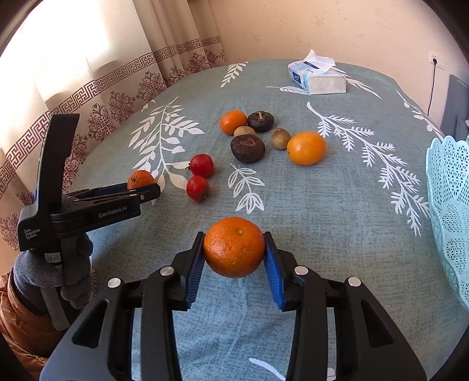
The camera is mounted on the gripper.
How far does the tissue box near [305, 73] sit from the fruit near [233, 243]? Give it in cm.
I'd say 34.8 cm.

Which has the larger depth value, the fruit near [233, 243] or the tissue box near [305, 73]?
The tissue box sits farther back.

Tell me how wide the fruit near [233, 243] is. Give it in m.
0.038 m or so.

